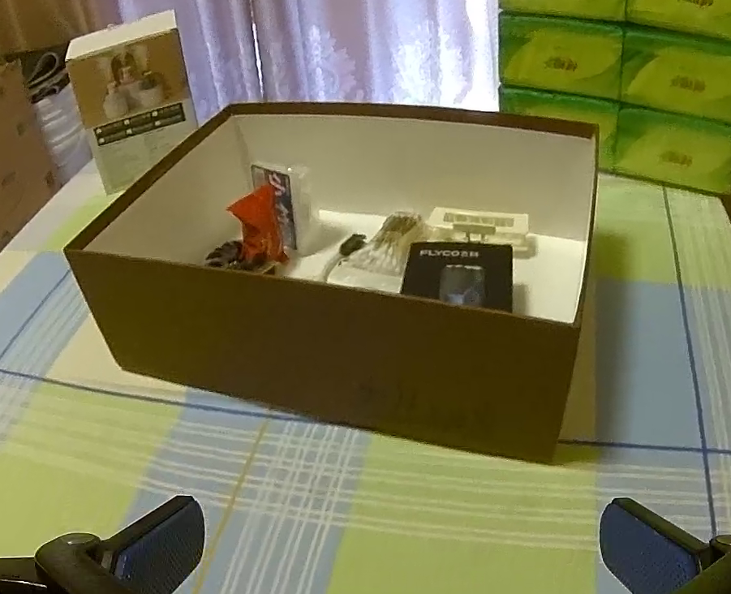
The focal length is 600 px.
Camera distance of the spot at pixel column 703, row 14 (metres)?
roughly 0.470 m

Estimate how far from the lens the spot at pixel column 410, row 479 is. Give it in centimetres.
roughly 36.3 cm

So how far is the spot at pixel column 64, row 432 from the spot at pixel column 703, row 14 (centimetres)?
roughly 67.0 cm

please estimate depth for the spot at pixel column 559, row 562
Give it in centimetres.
roughly 30.4 cm

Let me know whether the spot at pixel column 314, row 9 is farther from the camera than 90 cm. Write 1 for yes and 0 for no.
1

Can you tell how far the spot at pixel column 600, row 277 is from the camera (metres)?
roughly 0.487 m

